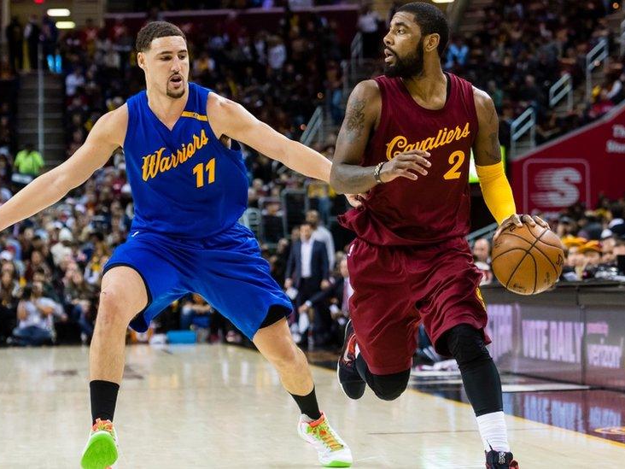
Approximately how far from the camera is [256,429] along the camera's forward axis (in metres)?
7.12

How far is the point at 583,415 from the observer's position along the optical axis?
7.60m

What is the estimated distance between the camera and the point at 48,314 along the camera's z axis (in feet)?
57.1

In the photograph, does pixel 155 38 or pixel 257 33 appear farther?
pixel 257 33

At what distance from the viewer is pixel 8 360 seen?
13968 millimetres

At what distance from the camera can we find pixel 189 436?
6829mm

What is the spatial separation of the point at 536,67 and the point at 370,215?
63.4 ft

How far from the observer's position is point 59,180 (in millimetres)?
5470

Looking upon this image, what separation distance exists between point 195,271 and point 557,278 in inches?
69.2

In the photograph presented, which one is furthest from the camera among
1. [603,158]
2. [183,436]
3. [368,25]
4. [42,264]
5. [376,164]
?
[368,25]

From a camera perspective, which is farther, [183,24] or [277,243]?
[183,24]

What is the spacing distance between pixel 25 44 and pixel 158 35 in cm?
2286

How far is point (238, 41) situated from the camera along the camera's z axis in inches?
1104

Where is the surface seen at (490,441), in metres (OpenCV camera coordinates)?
(0.72, 0.83, 4.46)

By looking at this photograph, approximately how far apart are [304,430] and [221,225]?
3.89ft

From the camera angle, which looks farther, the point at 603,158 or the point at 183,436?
the point at 603,158

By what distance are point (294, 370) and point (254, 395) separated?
12.0ft

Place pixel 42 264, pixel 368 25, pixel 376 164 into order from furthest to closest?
pixel 368 25 → pixel 42 264 → pixel 376 164

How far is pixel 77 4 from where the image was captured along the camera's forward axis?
1176 inches

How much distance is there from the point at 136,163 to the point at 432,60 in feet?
5.17

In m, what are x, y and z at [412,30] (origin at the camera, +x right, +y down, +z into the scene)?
(0.45, -0.91, 4.93)

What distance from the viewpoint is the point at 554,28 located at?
83.1ft

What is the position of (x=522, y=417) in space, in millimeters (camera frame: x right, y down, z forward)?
(1420, 1238, 7526)
